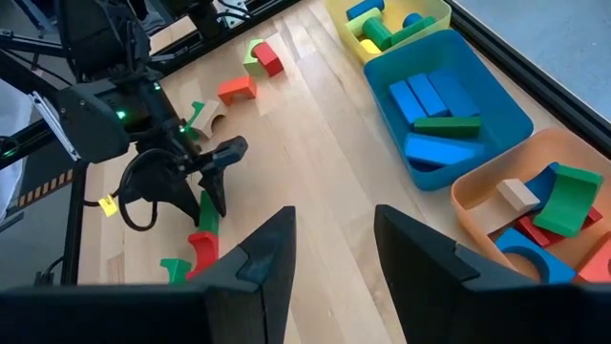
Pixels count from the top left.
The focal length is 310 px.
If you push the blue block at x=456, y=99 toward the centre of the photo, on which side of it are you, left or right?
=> right
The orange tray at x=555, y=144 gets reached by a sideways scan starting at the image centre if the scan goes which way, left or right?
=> right
